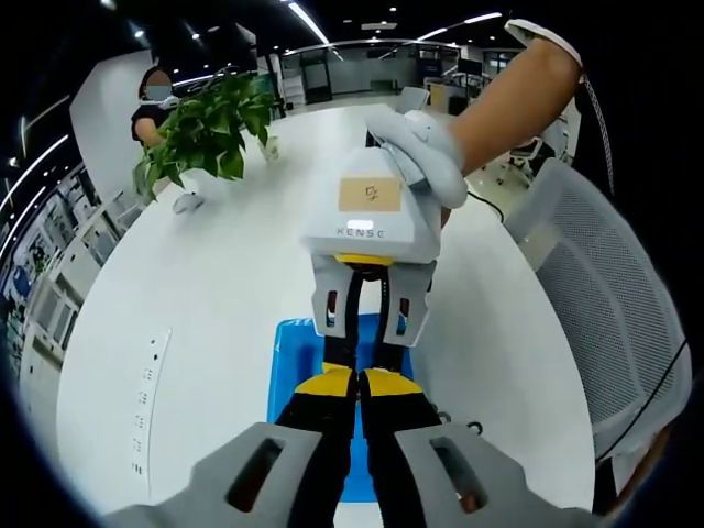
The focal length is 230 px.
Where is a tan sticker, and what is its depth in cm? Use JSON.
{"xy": [360, 193], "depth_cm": 9.1}
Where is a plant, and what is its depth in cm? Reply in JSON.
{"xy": [201, 131], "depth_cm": 34.3}
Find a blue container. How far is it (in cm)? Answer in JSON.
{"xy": [297, 363], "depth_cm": 22.7}
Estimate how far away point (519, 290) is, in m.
0.265
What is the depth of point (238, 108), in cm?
38.8
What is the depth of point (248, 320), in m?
0.280
